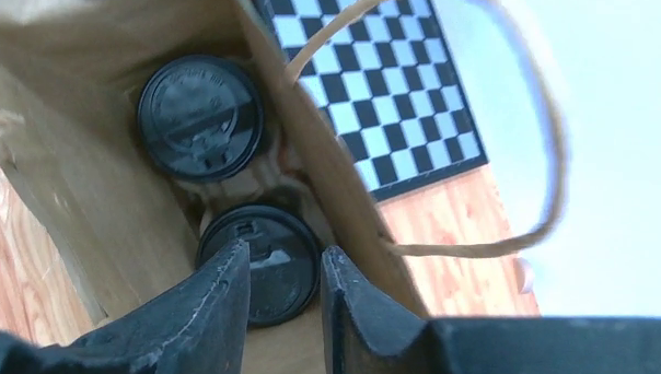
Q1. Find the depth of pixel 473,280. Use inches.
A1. Roughly 25.6 in from the viewpoint.

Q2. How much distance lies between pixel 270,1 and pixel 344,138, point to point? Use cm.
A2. Best guess: 17.2 cm.

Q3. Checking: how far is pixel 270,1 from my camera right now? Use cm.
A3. Somewhere near 52.0 cm.

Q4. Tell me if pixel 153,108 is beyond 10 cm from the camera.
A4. Yes.

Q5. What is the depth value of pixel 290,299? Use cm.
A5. Estimated at 32.7 cm.

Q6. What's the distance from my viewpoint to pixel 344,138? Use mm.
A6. It's roughly 538 mm from the lens.

